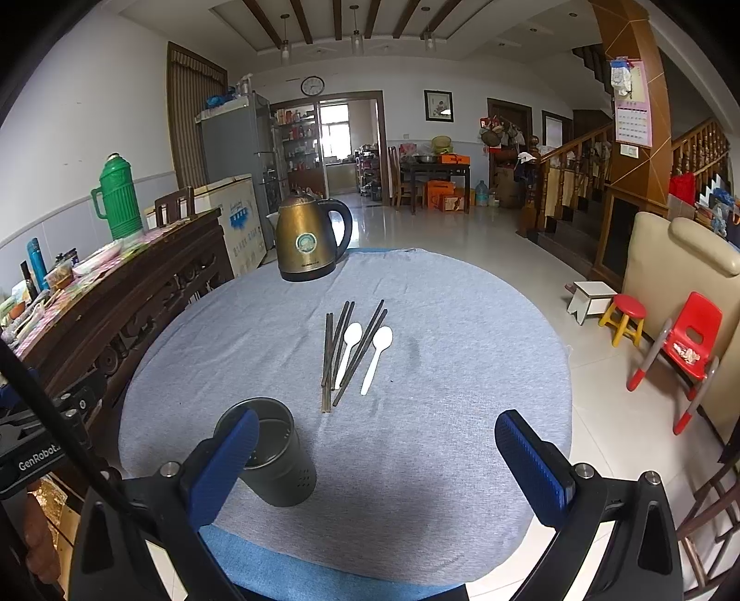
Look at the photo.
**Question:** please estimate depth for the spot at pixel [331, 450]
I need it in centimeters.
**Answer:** Depth: 31.0cm.

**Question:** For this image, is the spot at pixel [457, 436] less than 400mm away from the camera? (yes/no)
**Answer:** Yes

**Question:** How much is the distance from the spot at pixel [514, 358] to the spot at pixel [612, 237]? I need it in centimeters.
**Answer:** About 212.0cm apart.

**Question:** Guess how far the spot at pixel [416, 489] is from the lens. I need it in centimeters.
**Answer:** The camera is 26.2cm from the spot at pixel [416, 489].

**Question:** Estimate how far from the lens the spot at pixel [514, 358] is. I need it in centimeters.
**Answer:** About 41.6cm.

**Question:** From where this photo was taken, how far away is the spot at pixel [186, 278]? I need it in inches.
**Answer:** Approximately 28.0in.

